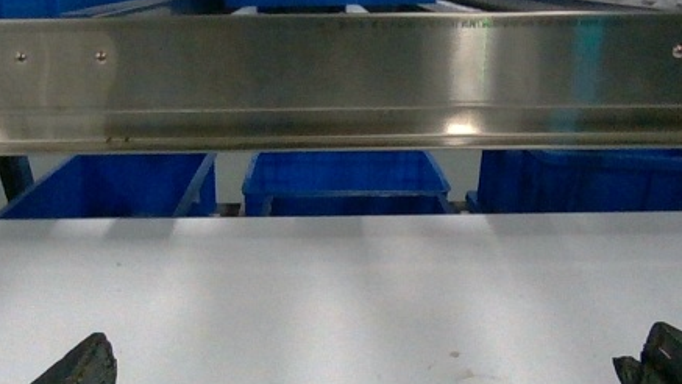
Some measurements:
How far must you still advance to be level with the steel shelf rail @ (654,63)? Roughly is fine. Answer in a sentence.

Counting only the direction the gripper points, the steel shelf rail @ (654,63) is ahead of the jaw tips by 374 millimeters.

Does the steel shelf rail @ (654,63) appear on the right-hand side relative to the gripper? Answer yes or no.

Yes

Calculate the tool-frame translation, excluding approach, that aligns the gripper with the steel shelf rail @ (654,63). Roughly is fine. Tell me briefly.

Go 232 millimeters right and 68 millimeters down.

